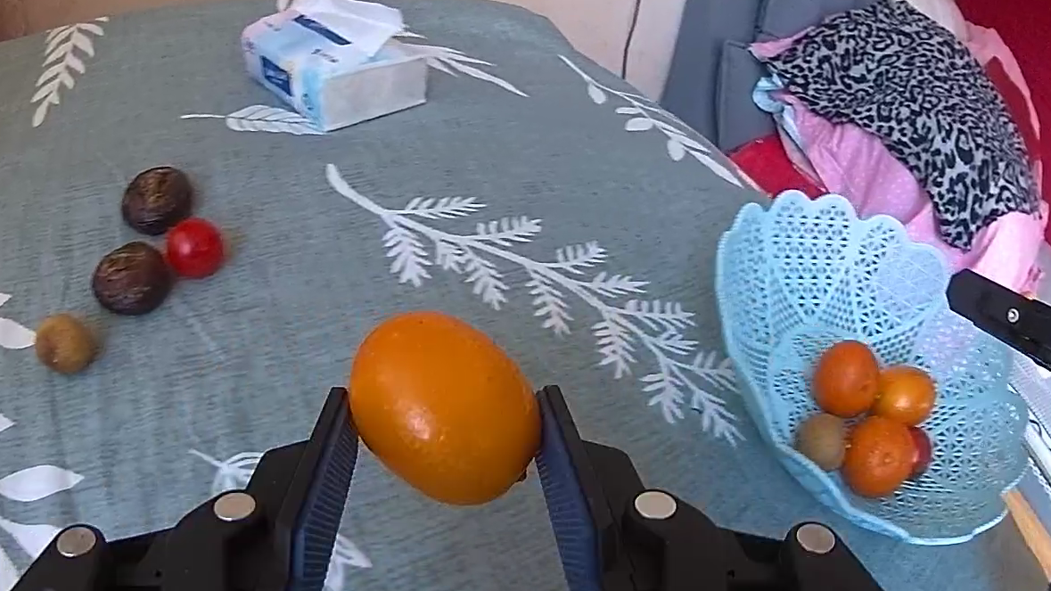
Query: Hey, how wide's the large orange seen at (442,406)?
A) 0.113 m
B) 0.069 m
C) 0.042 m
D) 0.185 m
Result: C
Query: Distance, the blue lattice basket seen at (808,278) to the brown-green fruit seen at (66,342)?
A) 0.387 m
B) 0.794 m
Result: A
